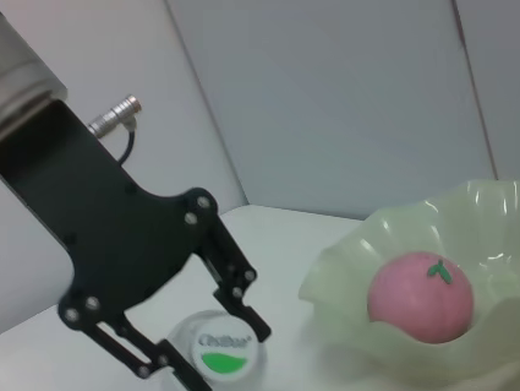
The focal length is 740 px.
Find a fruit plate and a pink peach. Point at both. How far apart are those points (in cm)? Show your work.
Fruit plate: pixel (507, 266), depth ≈ 53.7 cm
Pink peach: pixel (421, 294), depth ≈ 45.4 cm
Gap across the image ≈ 8.0 cm
Depth gap = 53.7 - 45.4 = 8.3 cm
Distance = √(gap across the image² + depth gap²) = √(8.0² + 8.3²) = 11.5 cm
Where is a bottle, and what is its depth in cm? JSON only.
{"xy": [219, 368], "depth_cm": 38.8}
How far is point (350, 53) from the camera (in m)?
0.646
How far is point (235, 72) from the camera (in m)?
0.806
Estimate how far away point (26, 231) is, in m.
0.835
